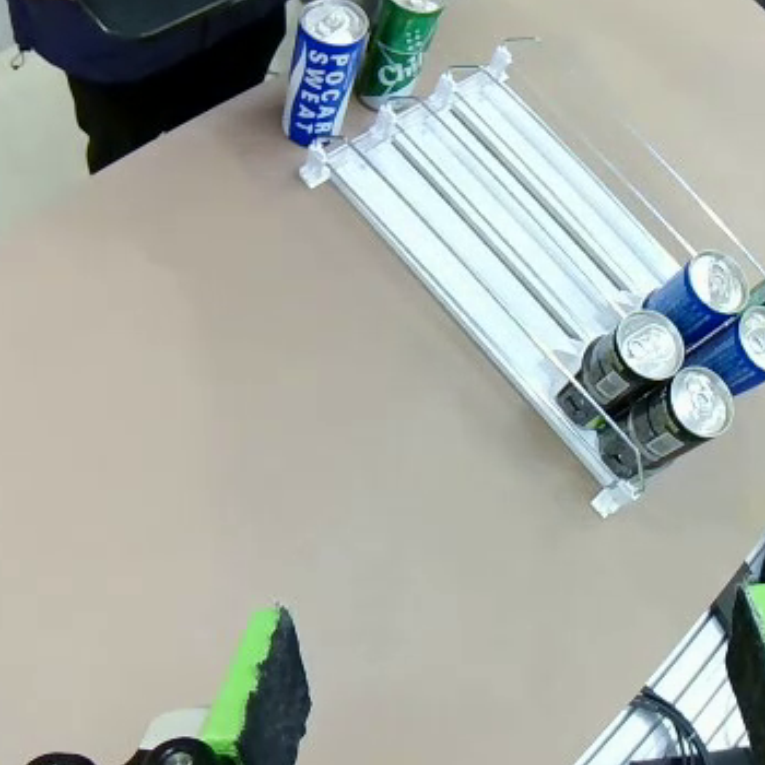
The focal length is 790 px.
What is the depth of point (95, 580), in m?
0.492
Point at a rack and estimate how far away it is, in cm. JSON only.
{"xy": [523, 237], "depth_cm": 67.8}
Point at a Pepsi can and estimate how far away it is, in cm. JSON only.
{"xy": [755, 346], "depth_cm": 53.9}
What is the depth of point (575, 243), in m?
0.693
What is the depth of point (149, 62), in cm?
81.8
